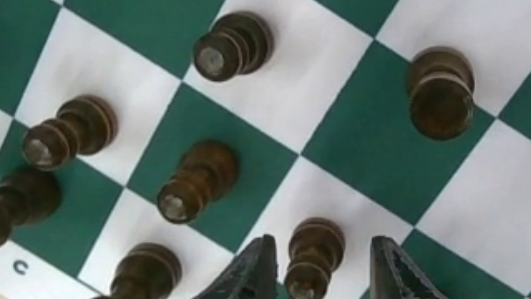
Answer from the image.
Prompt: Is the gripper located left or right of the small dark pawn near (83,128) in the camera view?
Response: right

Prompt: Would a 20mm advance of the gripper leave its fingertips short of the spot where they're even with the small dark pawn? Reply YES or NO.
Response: YES

